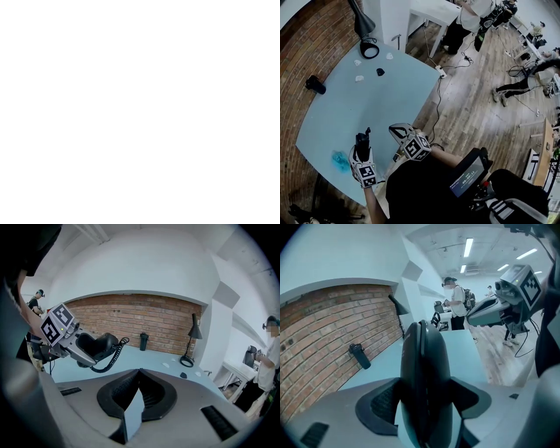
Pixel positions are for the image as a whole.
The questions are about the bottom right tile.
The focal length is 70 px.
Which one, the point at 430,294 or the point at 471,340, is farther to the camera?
the point at 430,294

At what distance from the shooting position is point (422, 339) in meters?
0.10

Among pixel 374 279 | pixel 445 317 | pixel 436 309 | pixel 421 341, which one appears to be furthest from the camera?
pixel 436 309

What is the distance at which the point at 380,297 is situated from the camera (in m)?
0.72

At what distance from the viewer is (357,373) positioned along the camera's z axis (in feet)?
1.47

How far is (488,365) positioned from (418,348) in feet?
5.05

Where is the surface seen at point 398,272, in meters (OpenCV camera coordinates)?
(-0.261, -0.742, 0.723)

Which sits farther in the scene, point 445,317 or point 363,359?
point 445,317

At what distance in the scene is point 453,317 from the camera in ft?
4.65

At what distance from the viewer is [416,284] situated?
1.03 metres

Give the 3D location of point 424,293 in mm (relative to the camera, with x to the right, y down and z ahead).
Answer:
(126, -1170, 1916)

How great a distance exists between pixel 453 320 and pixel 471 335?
0.97m

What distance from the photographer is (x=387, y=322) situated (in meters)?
0.80

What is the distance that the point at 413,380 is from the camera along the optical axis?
0.08 m

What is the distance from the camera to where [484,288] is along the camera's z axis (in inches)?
138.39

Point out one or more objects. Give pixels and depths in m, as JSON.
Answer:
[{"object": "black telephone handset", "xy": [426, 378], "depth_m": 0.085}]

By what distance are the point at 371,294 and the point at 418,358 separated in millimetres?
844

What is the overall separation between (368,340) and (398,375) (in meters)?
0.44
